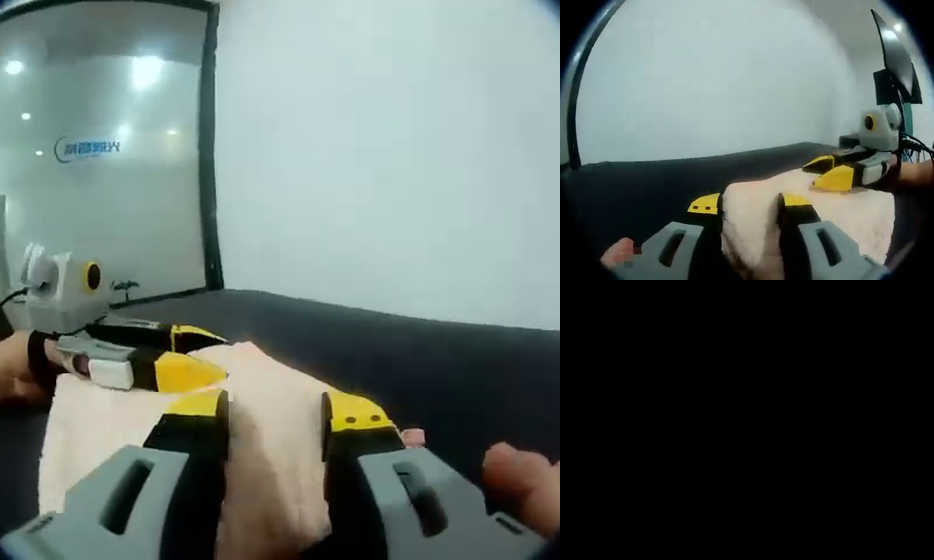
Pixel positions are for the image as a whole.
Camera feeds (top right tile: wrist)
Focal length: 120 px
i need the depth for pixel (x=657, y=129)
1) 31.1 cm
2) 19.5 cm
1)
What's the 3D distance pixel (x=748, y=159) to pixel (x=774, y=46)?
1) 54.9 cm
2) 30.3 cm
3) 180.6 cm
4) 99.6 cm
1)
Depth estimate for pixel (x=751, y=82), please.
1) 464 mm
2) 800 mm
1)
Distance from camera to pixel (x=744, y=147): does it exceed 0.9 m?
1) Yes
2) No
2)
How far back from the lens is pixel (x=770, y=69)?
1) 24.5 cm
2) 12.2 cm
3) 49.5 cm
3)
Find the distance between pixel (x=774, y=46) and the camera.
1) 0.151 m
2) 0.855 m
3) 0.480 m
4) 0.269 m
3)
